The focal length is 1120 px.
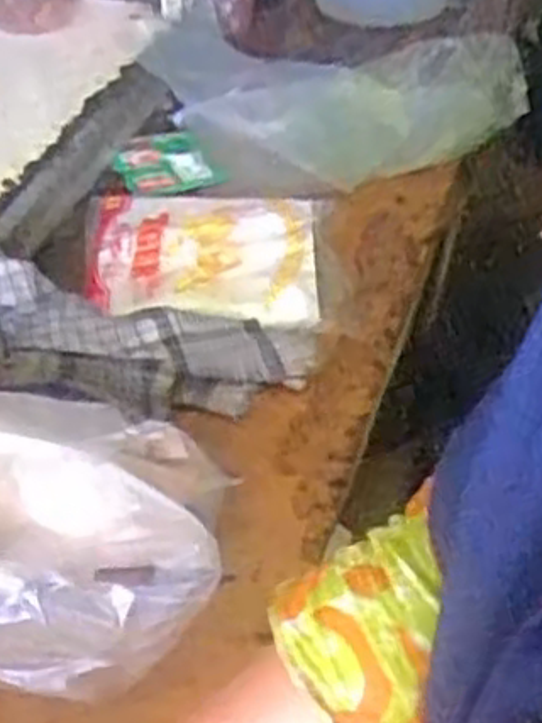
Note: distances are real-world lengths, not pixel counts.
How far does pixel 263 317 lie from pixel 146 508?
221mm

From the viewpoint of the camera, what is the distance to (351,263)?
2.612 feet

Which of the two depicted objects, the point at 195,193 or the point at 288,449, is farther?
the point at 195,193

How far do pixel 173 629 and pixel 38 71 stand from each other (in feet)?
1.907

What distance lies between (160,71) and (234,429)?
1.331 ft

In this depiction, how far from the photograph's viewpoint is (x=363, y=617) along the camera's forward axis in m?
0.413

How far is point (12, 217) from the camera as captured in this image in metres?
0.755

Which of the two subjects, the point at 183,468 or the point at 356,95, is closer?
the point at 183,468

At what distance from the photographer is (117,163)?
34.27 inches

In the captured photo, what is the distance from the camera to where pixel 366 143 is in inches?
36.29

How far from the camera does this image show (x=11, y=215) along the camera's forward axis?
2.475ft

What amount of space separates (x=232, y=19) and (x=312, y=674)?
821mm

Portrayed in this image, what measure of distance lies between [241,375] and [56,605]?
223mm

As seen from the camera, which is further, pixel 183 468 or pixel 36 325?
pixel 36 325

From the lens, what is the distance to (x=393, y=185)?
2.885 ft

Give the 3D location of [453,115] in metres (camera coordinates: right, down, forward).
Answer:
(0.145, -0.194, 0.948)

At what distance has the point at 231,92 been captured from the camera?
0.953 meters

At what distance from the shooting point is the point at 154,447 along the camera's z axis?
0.609 meters

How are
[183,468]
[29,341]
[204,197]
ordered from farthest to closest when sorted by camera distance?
[204,197], [29,341], [183,468]

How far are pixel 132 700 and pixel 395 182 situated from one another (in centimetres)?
49.9

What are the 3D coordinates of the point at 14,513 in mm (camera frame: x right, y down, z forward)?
(-126, 74, 539)

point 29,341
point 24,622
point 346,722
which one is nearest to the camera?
point 346,722

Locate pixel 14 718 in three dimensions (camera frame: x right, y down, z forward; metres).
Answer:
(-0.120, 0.167, 0.504)
